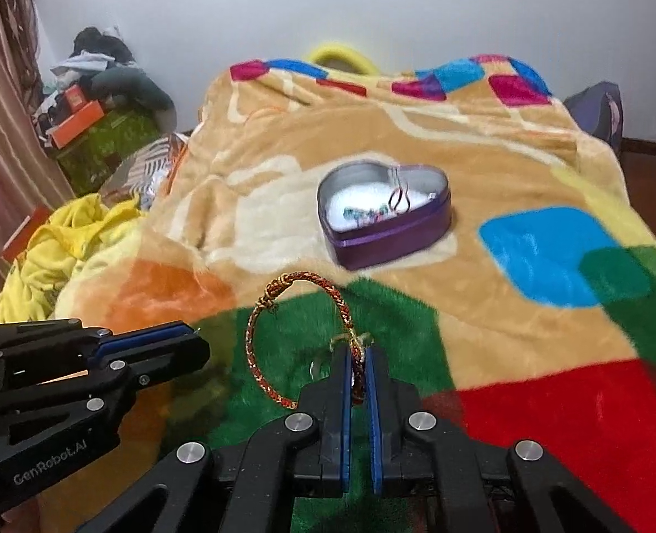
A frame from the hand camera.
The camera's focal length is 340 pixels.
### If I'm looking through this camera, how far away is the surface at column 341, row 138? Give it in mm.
The range from the camera to the surface at column 341, row 138 is 344mm.

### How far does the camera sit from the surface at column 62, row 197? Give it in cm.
In this image, the depth of the surface at column 62, row 197 is roughly 150cm.

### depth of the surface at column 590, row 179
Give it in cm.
The surface at column 590, row 179 appears at a camera distance of 36cm.

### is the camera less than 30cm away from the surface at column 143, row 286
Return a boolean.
true

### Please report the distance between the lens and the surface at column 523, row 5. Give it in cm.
The surface at column 523, row 5 appears at a camera distance of 87cm.

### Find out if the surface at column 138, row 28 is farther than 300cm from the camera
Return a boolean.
false

